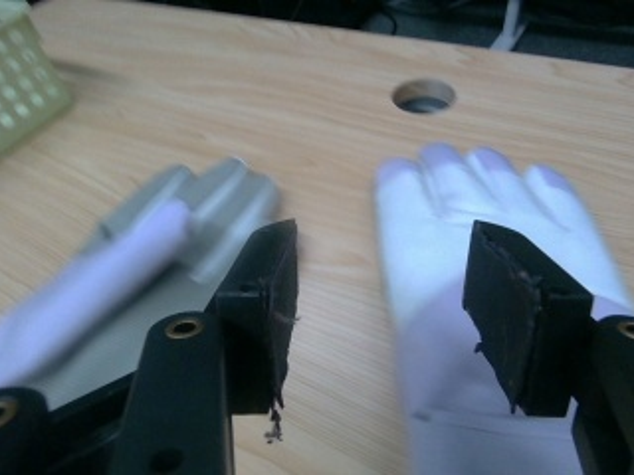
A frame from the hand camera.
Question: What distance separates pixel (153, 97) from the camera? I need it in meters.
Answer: 0.389m

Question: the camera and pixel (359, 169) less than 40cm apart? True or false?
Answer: true

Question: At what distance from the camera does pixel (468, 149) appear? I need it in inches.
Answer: 11.4in

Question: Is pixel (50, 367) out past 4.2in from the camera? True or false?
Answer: true

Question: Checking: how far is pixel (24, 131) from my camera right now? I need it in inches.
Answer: 14.5in

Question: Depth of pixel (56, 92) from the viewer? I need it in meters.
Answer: 0.381m

